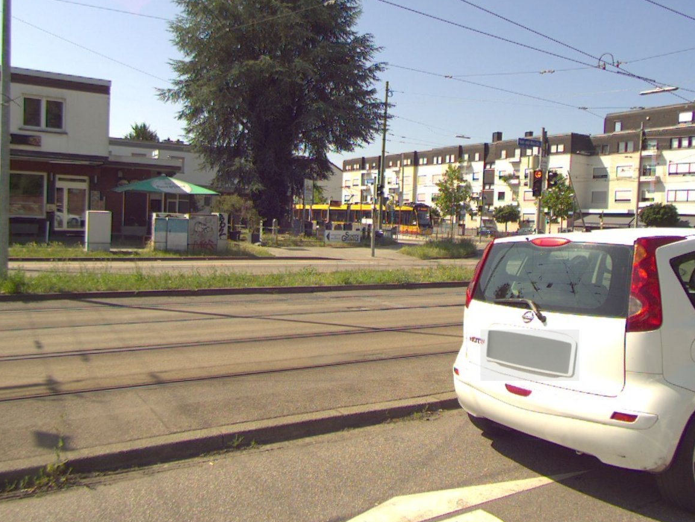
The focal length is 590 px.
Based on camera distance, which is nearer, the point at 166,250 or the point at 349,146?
the point at 166,250

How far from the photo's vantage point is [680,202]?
65405mm

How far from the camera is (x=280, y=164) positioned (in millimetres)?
37889

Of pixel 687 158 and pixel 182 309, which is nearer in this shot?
pixel 182 309

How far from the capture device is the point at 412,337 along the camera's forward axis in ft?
25.4

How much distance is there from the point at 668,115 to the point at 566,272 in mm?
75735

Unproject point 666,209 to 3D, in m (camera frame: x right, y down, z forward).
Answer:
(32.43, -5.13, 62.14)

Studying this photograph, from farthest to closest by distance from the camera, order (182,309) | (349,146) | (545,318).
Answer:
(349,146) > (182,309) > (545,318)

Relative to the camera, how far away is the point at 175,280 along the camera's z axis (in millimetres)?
10883

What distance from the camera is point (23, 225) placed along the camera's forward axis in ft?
71.5

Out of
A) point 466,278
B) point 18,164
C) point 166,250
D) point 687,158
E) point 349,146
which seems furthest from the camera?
point 687,158

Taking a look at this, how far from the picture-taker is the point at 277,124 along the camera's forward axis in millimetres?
37294

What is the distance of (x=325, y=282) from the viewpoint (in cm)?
1256

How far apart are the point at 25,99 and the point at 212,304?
78.6 ft

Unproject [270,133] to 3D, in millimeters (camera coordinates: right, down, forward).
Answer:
(-4911, -7743, 37062)

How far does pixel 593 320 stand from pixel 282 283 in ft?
29.5

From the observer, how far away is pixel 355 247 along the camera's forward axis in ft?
93.6

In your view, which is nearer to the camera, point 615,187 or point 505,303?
point 505,303

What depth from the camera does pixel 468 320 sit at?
4177 millimetres

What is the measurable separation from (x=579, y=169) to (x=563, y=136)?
452cm

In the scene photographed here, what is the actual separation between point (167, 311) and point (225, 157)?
1105 inches

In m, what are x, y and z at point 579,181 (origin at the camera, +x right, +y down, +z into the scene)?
(28.56, -9.46, 74.60)

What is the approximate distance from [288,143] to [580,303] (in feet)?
122
